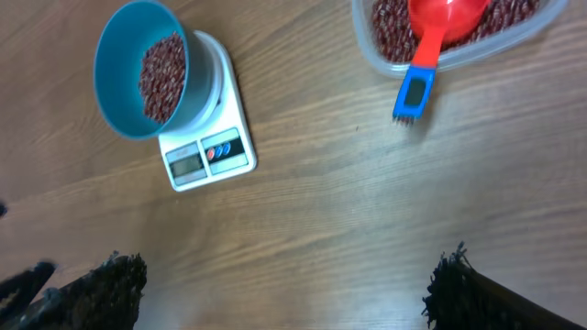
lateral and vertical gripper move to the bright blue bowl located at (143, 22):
left by 0.20 m / up by 0.08 m
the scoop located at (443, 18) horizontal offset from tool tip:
right by 0.13 m
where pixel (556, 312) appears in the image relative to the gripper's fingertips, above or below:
below
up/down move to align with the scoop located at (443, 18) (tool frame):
up by 0.08 m
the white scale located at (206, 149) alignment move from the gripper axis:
left by 0.12 m / down by 0.09 m
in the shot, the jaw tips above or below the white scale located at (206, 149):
below
